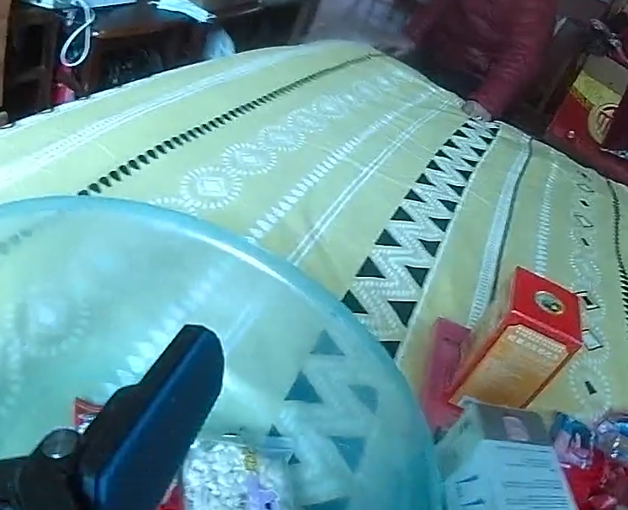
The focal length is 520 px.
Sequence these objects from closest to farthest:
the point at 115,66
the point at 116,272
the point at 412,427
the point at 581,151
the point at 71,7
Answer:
the point at 412,427, the point at 116,272, the point at 71,7, the point at 115,66, the point at 581,151

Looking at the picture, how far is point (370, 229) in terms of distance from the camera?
2.258ft

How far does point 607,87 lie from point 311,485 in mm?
1688

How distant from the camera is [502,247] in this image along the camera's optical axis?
0.773m

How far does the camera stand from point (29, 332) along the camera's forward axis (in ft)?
1.249

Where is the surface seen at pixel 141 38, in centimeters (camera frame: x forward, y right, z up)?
(132.3, -51.8, 58.5)

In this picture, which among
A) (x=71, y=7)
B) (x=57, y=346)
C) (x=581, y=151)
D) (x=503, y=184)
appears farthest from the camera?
(x=581, y=151)

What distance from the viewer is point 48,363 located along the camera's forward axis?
371 millimetres

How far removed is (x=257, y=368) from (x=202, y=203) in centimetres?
23.9

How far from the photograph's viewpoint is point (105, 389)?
0.381 m

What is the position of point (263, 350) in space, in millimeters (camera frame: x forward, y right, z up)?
(440, -45, -82)

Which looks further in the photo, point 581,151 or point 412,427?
point 581,151

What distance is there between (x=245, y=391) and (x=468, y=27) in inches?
56.36

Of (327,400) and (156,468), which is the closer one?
(156,468)

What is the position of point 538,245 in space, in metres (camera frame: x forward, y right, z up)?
(0.817, 0.377, 0.012)

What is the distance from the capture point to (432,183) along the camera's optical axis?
0.862m

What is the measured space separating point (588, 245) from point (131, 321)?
0.813 m

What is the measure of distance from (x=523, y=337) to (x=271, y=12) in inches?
71.35

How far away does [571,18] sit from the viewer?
1686mm

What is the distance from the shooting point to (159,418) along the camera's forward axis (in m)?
0.093

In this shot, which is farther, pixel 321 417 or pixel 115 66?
pixel 115 66

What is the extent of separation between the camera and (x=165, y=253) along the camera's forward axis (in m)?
0.409

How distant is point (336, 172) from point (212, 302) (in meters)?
0.390
